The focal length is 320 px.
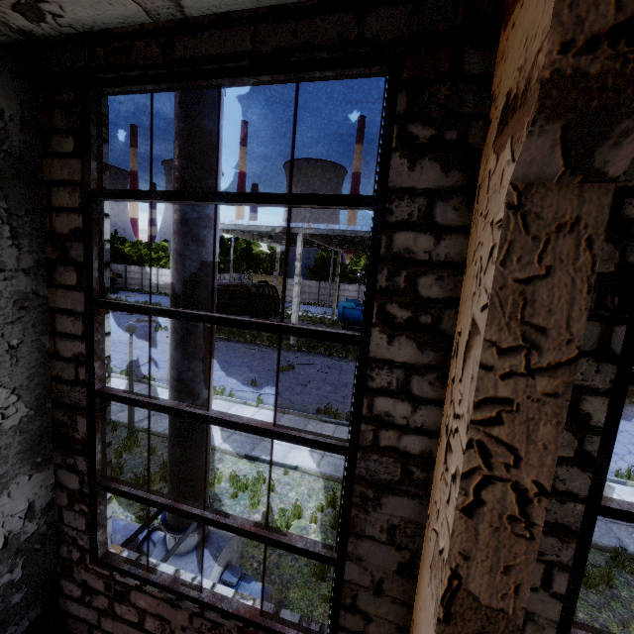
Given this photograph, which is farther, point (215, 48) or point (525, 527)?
point (215, 48)

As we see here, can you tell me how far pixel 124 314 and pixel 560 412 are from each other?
32.5m

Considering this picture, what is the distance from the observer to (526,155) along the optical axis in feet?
4.33

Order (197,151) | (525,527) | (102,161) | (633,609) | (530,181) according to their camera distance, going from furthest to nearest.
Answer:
(633,609) → (197,151) → (102,161) → (525,527) → (530,181)

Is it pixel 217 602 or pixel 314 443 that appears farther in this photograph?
pixel 217 602

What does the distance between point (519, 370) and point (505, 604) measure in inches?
49.3

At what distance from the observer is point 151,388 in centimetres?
1299

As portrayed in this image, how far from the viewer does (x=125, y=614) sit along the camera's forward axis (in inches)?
142

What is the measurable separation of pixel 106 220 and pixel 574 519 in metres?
4.86

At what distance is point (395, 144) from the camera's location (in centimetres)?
227

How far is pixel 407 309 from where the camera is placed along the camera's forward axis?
2.38 m

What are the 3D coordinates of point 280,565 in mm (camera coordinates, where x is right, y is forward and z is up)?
(-660, 5789, -4532)

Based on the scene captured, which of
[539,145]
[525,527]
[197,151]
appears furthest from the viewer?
[197,151]

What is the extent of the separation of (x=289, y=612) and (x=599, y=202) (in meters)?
4.37

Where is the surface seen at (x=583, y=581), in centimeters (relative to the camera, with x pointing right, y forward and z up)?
(494, 587, -491)

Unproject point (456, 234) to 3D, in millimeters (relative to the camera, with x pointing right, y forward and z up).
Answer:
(981, 2234, 583)

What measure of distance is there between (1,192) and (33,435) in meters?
2.45

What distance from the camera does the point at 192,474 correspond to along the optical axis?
4.45 m

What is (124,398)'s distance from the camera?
3266 mm

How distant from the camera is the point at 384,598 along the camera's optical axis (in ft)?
8.90

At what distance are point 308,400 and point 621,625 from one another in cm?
972

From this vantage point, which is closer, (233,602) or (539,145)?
(539,145)

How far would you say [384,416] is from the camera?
253 cm
